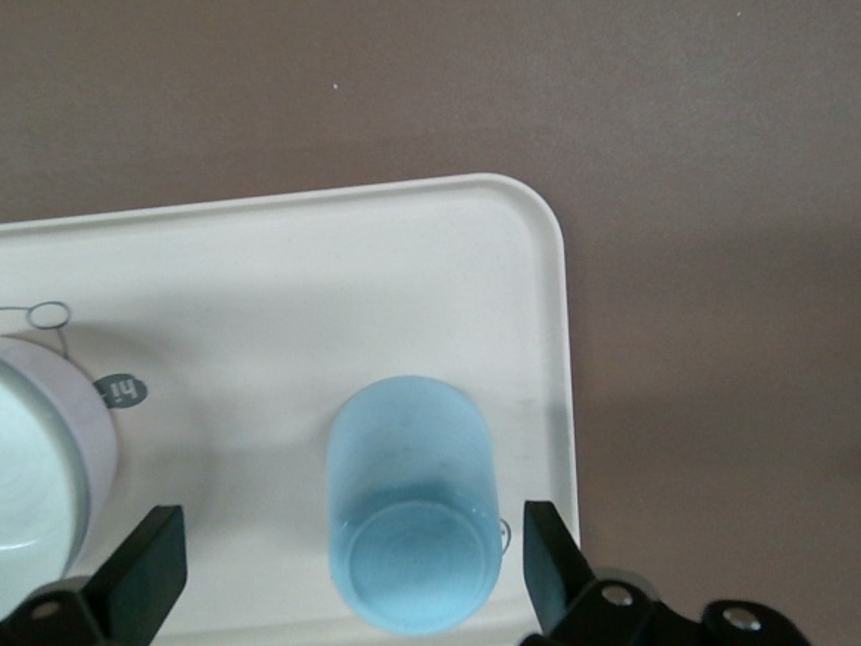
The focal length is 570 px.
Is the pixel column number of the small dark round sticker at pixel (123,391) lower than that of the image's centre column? Yes
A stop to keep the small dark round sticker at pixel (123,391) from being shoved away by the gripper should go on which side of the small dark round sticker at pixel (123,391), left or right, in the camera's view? Left
